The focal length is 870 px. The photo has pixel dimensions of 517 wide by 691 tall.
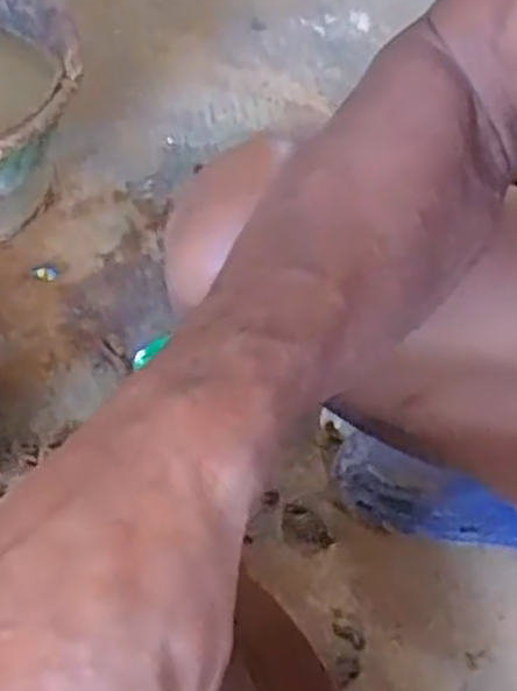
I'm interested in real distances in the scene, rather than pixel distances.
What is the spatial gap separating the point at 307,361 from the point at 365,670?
1.549 ft

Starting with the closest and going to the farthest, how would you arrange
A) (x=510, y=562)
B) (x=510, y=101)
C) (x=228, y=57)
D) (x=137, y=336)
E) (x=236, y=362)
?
(x=236, y=362)
(x=510, y=101)
(x=510, y=562)
(x=137, y=336)
(x=228, y=57)

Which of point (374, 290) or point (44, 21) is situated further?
point (44, 21)

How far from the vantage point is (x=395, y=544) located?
693mm

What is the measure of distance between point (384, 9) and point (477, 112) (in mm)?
797

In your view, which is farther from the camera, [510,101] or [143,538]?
[510,101]

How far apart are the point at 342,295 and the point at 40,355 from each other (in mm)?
539

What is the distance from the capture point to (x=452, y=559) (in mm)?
698

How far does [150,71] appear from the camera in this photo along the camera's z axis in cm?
96.1

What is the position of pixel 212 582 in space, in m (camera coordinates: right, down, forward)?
(-0.011, 0.057, 0.211)

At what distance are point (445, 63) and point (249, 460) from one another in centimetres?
18.9

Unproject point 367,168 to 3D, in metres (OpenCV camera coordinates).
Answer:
(0.038, -0.062, 0.310)

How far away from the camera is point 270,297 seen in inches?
10.29

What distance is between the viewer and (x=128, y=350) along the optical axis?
0.780 meters

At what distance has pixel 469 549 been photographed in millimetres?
703

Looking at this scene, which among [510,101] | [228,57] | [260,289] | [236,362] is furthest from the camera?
[228,57]

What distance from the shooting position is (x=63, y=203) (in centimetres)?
85.8

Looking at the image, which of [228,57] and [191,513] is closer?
[191,513]

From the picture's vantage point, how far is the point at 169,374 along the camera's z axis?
0.239 metres

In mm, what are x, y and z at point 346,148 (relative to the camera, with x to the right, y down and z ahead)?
(31, -71, 315)

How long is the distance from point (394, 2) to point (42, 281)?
1.894 ft

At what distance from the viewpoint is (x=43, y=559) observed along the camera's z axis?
0.203m

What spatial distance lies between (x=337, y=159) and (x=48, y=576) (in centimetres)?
18.0
